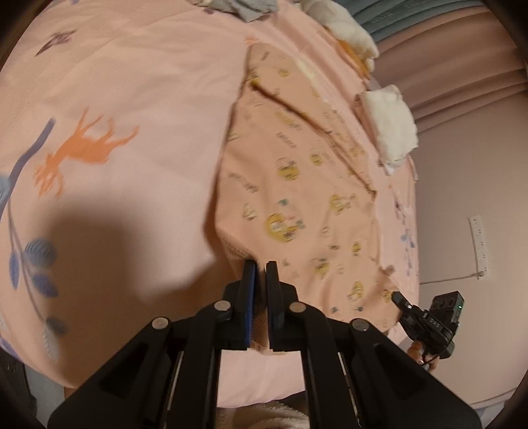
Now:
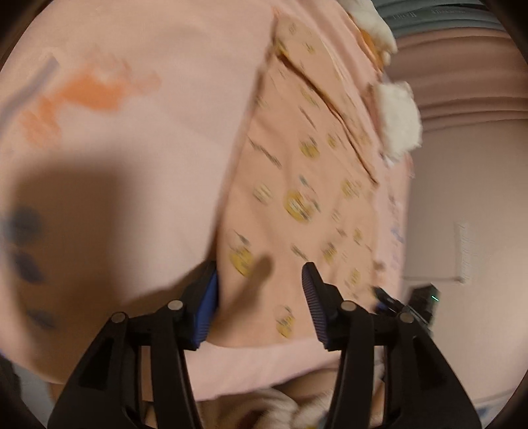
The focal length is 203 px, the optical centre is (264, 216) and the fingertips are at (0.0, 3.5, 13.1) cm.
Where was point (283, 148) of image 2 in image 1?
[260, 174]
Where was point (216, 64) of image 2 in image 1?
[191, 107]
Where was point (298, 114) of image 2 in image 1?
[274, 139]
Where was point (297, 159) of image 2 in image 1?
[276, 183]
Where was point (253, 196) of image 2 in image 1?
[232, 224]
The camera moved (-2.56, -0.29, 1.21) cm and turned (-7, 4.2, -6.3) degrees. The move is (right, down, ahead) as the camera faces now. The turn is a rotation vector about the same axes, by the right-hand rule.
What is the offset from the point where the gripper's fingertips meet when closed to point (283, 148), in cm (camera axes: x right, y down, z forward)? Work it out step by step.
Match in image 1: (260, 174)
Lens distortion: small
Corrected for the turn = (260, 174) rotated by (7, -4.2, 6.3) degrees = (251, 146)
Parallax in x = 251 - 283 = -32 px
Pixels from centre = 251 - 264 = -13 px
Depth = (focal length * move right - pixels from centre * move ahead) / parallax = (203 * (-2.56) - (-13) * 1.21) / (-32) = (-519.68 - (-15.73)) / (-32) = -503.95 / (-32) = 15.7 cm
Right of the camera: about 1.5 cm
Down from the camera: about -5.6 cm
From the fingertips = (right, down, depth) - fingertips = (1.5, -5.6, 15.7) - (0.0, 3.5, 13.1) = (1.5, -9.1, 2.6) cm
Is that point where the fingertips would close? no
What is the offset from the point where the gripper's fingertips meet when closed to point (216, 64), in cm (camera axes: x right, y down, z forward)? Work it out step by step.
Match in image 1: (191, 107)
Lens distortion: noticeable, but triangulation still works here
Corrected for the turn = (191, 107) rotated by (7, -4.2, 6.3) degrees = (182, 59)
Parallax in x = 182 - 216 = -34 px
Pixels from centre = 182 - 264 = -82 px
Depth = (focal length * move right - pixels from centre * move ahead) / parallax = (203 * (-2.56) - (-82) * 1.21) / (-34) = (-519.68 - (-99.22)) / (-34) = -420.46 / (-34) = 12.4 cm
Right of the camera: about -3.8 cm
Down from the camera: about -12.1 cm
From the fingertips = (right, down, depth) - fingertips = (-3.8, -12.1, 12.4) - (0.0, 3.5, 13.1) = (-3.8, -15.6, -0.7) cm
Is that point where the fingertips would close? no
